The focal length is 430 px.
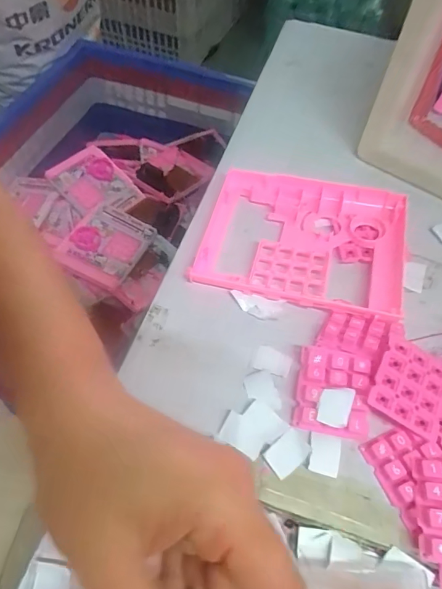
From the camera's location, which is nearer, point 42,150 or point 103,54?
point 103,54

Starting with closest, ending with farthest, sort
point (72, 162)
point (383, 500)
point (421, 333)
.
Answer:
point (383, 500) < point (421, 333) < point (72, 162)

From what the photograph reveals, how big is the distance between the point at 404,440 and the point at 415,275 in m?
0.149

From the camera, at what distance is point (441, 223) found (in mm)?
402

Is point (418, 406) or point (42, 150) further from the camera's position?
point (42, 150)

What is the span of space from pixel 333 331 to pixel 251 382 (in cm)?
7.3

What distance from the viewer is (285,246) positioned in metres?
0.372

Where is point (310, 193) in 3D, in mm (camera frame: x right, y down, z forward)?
(82, -93, 399)

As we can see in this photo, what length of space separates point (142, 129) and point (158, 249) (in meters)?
0.457

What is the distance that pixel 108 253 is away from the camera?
783 mm

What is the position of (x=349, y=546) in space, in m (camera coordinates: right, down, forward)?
(0.078, 0.154, 0.253)

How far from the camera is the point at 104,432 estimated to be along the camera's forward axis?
166mm

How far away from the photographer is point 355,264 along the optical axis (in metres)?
0.370

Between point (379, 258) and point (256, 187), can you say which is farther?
point (256, 187)

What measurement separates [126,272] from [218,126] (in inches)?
18.17

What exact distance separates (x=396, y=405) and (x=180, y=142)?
912 millimetres

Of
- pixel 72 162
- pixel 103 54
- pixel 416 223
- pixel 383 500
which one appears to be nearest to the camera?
pixel 383 500

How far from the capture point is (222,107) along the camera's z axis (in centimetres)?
100.6

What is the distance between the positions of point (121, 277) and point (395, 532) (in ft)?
2.025

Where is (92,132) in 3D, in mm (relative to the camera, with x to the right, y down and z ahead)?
(-336, -424, 1142)

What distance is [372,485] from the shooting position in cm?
26.8

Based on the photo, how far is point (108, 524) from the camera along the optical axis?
147 millimetres

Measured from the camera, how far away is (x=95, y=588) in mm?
143
